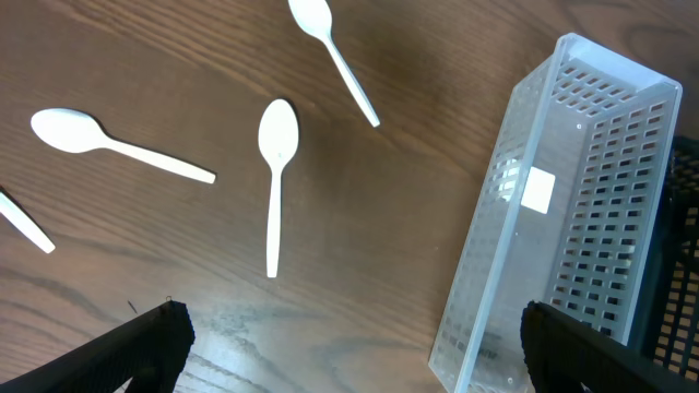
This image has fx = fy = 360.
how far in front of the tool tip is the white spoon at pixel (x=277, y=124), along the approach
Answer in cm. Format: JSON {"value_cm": 27}
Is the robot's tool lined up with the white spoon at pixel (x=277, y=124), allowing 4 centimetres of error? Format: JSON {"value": false}
